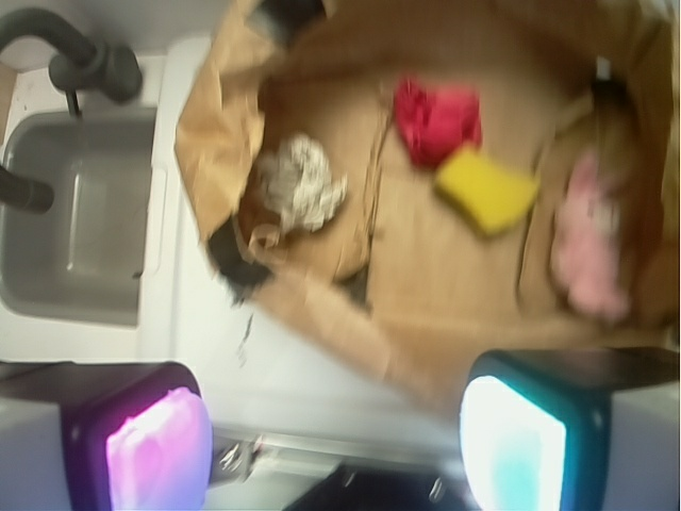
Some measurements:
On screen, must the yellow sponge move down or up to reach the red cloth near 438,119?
Up.
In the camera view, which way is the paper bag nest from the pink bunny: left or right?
Left.
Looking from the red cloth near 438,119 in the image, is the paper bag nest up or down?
Down.
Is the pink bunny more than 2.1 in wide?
No.
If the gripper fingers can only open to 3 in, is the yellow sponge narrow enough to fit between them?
Yes.
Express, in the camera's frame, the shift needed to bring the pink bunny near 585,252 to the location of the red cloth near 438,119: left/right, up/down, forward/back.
3.6 in left, 3.0 in up and 0.1 in back.
